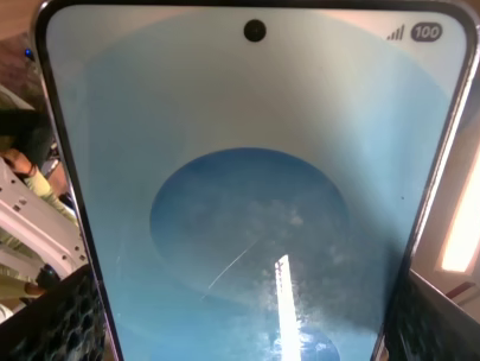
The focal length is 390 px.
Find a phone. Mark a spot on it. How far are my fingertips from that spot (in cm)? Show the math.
Where the fingertips would meet: at (243, 284), depth ~ 9.5 cm
Phone: at (255, 109), depth ~ 6.7 cm
Ahead = object depth - fingertip depth = 6.7 - 9.5 = -2.8 cm
Right of the fingertips ~ 0.2 cm
Down from the fingertips ~ -4.0 cm
Straight-line distance = sqrt(ahead**2 + right**2 + down**2) = sqrt((-2.8)**2 + 0.2**2 + (-4.0)**2) = 4.9 cm
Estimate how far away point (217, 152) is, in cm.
7.0
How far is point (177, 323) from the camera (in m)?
0.088
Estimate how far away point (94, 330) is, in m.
0.084
